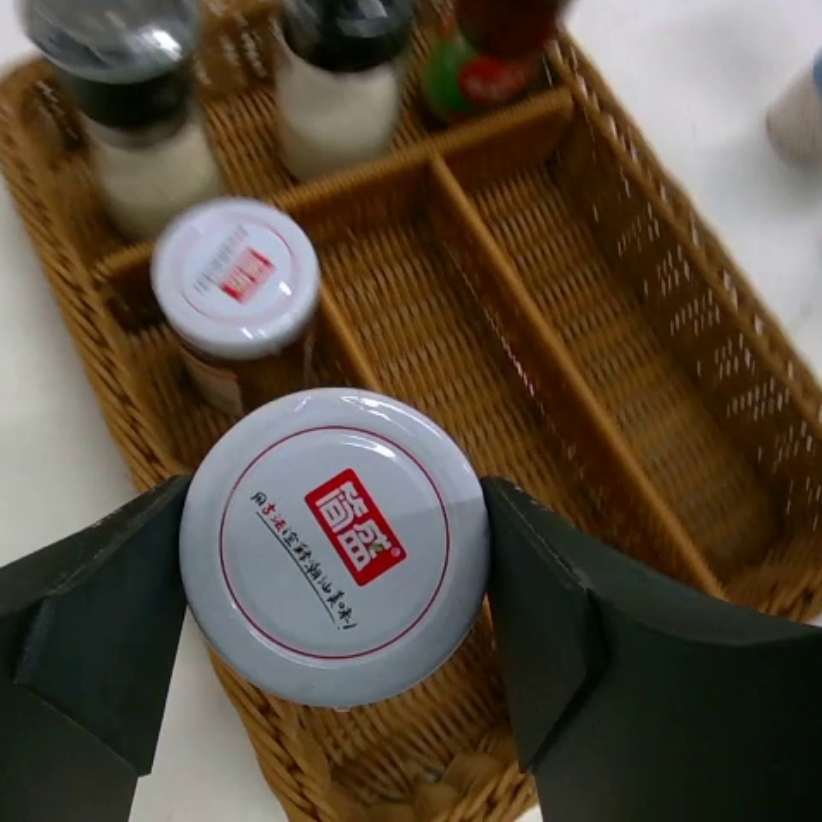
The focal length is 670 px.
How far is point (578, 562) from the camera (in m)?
0.09
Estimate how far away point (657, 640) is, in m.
0.06
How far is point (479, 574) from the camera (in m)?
0.13
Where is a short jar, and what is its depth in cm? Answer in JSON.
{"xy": [335, 572], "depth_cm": 13.1}
